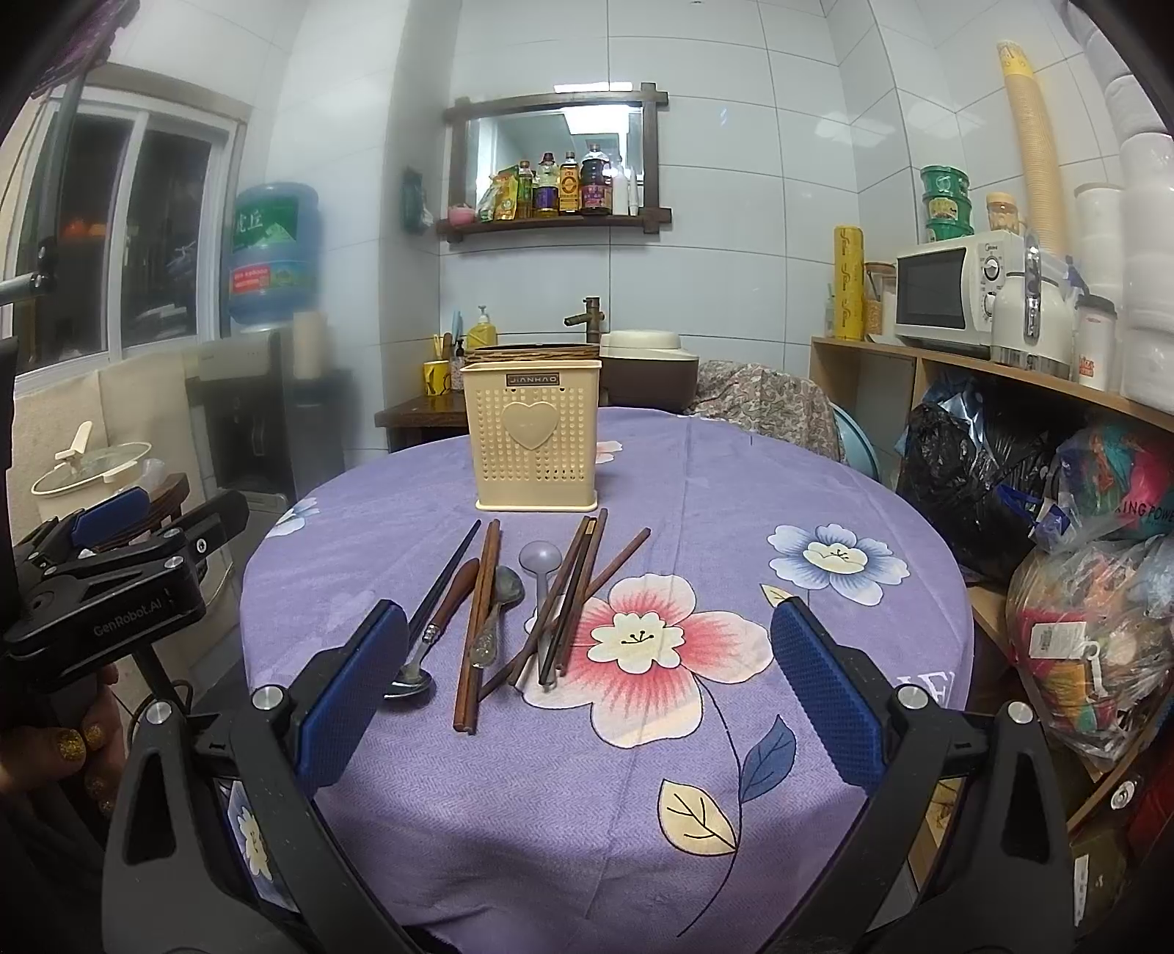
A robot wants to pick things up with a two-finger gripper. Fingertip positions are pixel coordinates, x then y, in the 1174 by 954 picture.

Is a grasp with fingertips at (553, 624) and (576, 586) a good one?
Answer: No

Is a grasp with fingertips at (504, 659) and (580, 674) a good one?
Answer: No

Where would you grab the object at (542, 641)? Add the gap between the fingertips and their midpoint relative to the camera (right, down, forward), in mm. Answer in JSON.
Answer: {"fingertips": [[533, 600], [599, 608]], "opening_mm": 49, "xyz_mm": [-17, 95, 320]}

